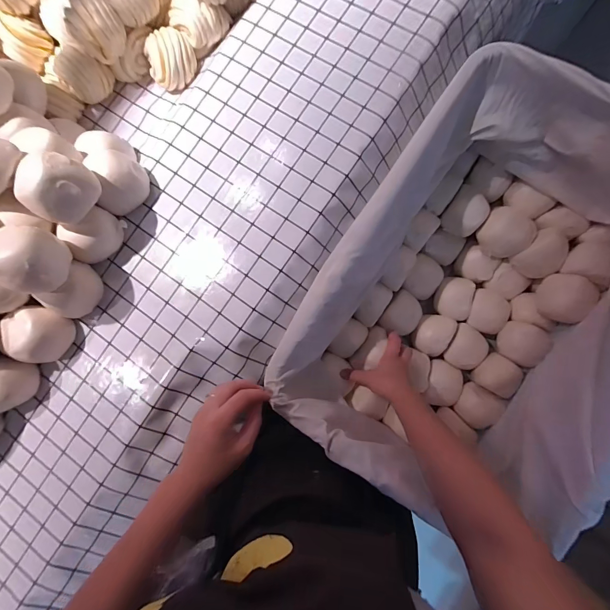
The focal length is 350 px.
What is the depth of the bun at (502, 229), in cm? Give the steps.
Edge pixels: (521, 211), (489, 256)
Real size ~ 10.0 cm
Apparent size = sqrt((521 - 489)**2 + (256 - 211)**2) = 55 px
Depth = focal length * real size / apparent size = 350 * 10.0 / 55 = 63.6 cm
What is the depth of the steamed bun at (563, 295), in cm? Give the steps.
Edge pixels: (535, 297), (600, 297)
Real size ~ 11.4 cm
Apparent size = 600 - 535 = 65 px
Depth = focal length * real size / apparent size = 350 * 11.4 / 65 = 61.4 cm
